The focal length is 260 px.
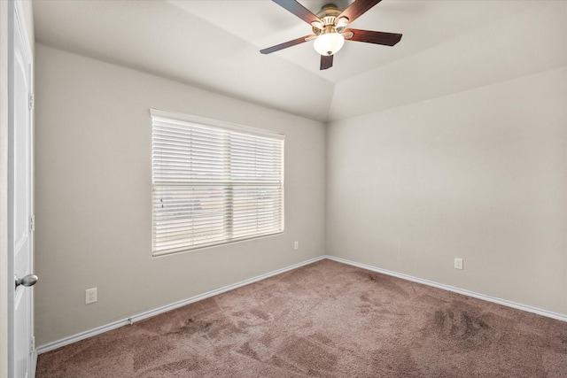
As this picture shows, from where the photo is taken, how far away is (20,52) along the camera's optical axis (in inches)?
50.9

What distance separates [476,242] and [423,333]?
137cm

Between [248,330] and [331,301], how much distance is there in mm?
1029

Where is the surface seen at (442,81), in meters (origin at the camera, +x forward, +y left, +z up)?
(3.04, -1.83, 1.23)

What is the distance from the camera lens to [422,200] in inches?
135

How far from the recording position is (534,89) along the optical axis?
2.66 m

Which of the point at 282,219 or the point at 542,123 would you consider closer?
the point at 542,123

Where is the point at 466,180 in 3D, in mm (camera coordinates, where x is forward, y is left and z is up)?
(3068, -2121, 103)

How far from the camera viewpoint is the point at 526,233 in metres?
2.70

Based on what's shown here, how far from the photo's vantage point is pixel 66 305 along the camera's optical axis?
2162 millimetres

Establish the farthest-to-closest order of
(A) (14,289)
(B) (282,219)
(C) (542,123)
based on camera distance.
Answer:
(B) (282,219)
(C) (542,123)
(A) (14,289)

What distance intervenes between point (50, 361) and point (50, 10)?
2.53 meters

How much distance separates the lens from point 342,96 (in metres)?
3.80

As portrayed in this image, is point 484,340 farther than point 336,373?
Yes

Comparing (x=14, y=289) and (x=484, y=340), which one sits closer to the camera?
(x=14, y=289)

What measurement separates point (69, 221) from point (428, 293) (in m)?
3.71

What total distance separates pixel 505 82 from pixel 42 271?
15.2 ft

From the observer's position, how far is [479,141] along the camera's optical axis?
2.97 m

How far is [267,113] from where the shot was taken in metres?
3.62

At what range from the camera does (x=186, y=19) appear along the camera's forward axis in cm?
220

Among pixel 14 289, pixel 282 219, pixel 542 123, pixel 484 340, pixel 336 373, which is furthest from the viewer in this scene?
pixel 282 219

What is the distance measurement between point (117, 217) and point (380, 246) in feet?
10.9

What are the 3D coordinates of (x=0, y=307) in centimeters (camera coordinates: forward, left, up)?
(79, 84, -35)
